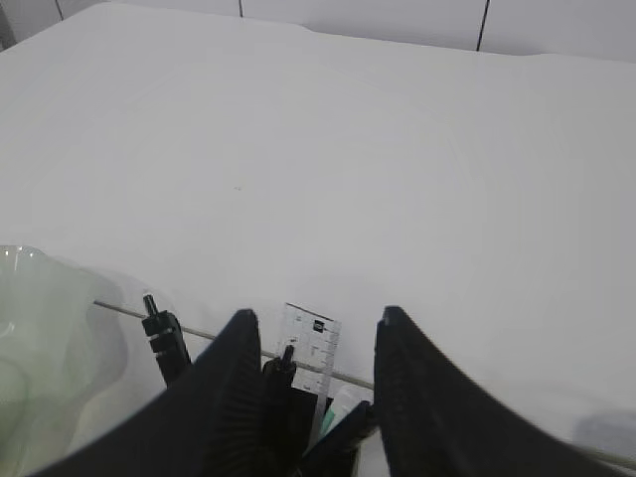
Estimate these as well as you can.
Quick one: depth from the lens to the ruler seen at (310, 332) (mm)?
219 millimeters
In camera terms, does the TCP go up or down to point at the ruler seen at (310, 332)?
Down
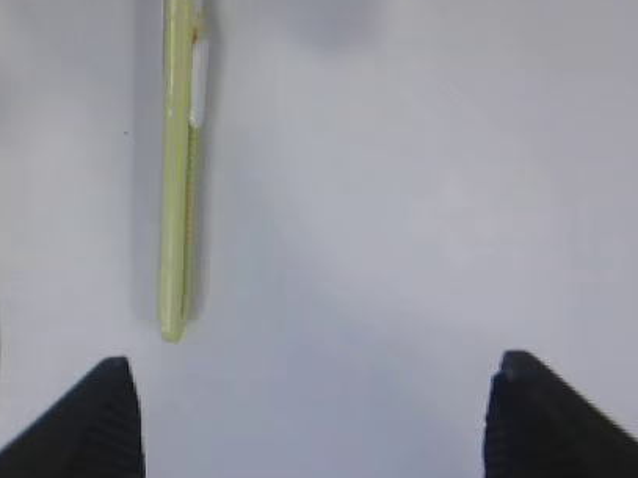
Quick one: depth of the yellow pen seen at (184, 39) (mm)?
232 millimeters
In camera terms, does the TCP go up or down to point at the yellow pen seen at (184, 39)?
Up
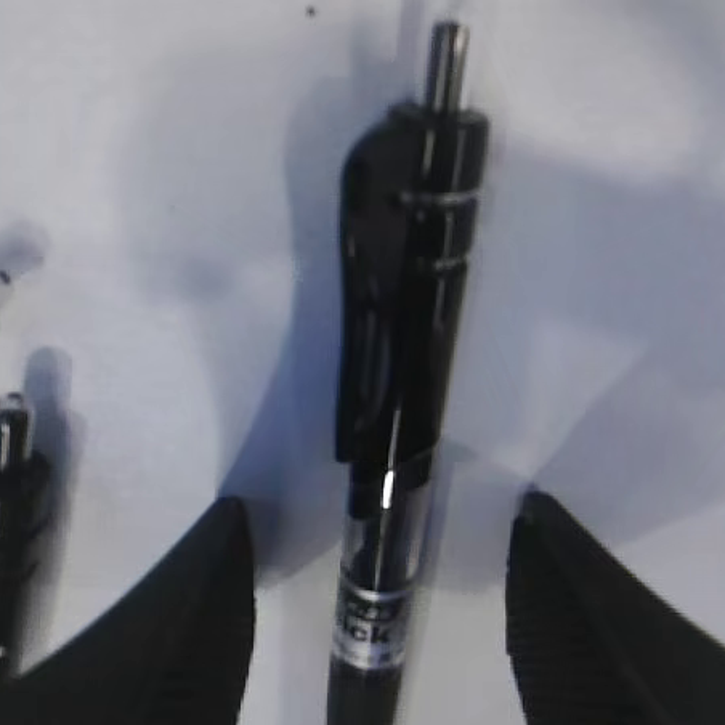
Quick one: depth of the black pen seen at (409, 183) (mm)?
85 millimeters
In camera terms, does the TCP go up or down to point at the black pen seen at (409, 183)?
Up
